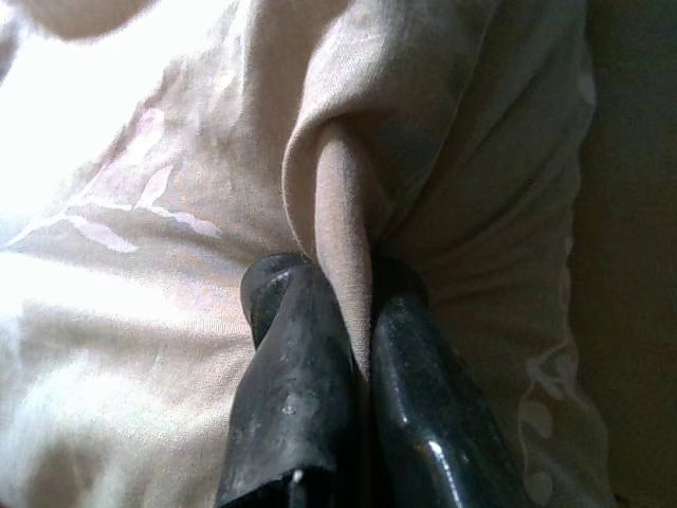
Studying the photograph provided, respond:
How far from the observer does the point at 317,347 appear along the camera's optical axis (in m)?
0.060

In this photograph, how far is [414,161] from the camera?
8.1 centimetres

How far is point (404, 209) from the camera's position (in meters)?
0.089

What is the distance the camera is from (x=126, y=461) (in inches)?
4.05

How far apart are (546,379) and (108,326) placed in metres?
0.119

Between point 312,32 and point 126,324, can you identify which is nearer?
point 312,32

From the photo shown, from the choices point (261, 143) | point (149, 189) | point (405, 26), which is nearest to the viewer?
point (405, 26)

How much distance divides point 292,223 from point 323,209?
1.5 centimetres

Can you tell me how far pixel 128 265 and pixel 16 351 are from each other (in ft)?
0.158

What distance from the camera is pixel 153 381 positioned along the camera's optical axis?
0.352ft

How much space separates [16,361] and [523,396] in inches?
5.81

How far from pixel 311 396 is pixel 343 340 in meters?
0.011

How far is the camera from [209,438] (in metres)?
0.098

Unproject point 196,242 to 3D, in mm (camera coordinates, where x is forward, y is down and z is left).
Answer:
(113, -2, 38)

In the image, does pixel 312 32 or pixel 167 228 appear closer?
pixel 312 32

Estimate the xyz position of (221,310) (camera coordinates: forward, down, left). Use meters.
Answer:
(0.108, 0.016, 0.030)

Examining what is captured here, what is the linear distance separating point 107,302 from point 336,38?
0.094m

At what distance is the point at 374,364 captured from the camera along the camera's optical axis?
0.063 m

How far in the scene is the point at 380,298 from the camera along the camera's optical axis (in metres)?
0.068

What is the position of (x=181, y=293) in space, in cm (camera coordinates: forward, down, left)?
(11.2, 1.2, 4.2)

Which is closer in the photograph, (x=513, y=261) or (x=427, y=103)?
(x=427, y=103)

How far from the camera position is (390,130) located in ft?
0.241

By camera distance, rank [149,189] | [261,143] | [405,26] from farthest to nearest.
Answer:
[149,189], [261,143], [405,26]
